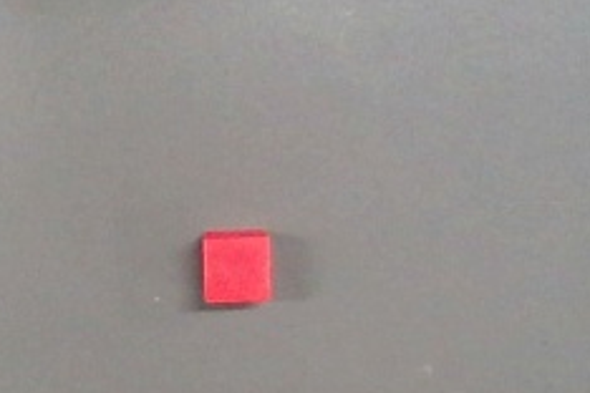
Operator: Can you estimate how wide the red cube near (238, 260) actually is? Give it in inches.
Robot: 1.5
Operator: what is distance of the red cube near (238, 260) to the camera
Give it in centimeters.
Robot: 54.9
